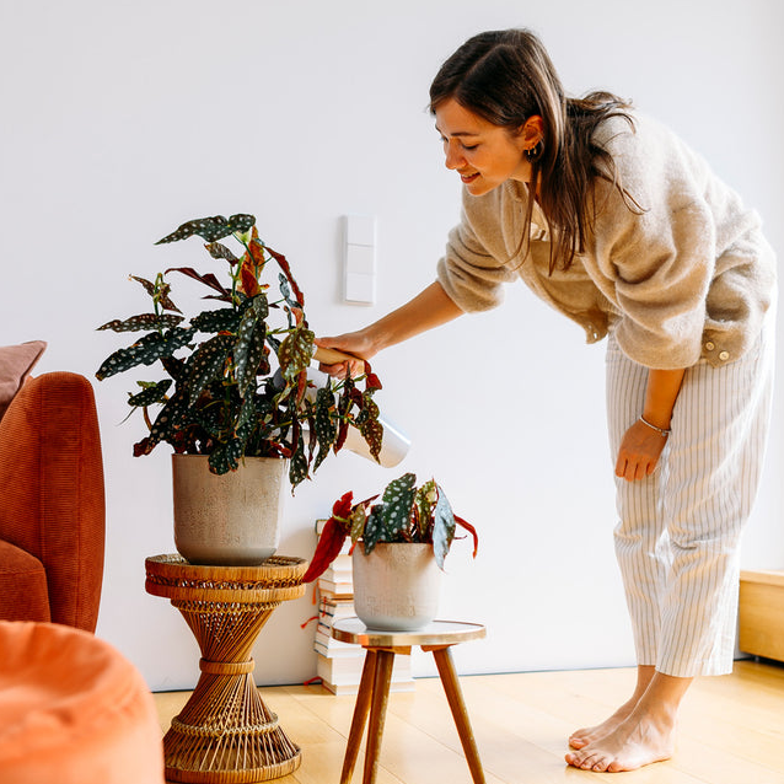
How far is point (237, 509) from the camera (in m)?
1.531
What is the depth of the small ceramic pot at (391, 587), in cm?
129.3
